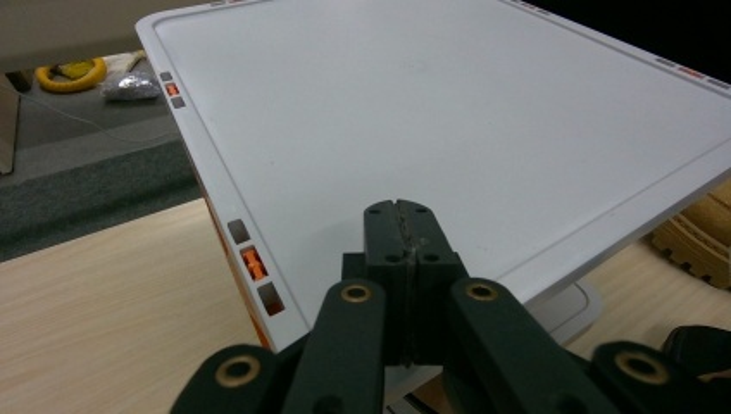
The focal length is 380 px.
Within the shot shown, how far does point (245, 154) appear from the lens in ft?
0.473

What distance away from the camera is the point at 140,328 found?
0.881 feet

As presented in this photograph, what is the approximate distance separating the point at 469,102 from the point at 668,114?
0.088 metres

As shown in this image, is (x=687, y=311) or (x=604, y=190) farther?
(x=687, y=311)

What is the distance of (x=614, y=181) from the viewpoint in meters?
0.136

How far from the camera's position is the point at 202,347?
0.261 m

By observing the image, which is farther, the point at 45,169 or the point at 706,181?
the point at 45,169

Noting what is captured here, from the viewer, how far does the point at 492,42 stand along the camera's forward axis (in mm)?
217

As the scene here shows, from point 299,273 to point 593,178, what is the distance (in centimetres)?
11.2

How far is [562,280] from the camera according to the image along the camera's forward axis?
0.104 m

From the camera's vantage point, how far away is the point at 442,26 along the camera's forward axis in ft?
0.760

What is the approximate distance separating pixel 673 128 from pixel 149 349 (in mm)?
329

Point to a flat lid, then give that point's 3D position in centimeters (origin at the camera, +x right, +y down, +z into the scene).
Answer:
[431, 111], at (3.0, -4.3, 16.8)

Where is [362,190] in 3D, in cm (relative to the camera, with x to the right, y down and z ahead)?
(-0.1, -0.6, 12.7)

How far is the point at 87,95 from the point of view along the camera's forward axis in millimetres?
1614

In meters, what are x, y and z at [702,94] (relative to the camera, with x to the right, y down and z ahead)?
(0.162, -0.055, 0.179)

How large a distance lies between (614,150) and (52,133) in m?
1.842

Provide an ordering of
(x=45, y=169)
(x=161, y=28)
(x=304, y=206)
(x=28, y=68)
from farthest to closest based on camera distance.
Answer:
(x=45, y=169) > (x=28, y=68) > (x=161, y=28) > (x=304, y=206)
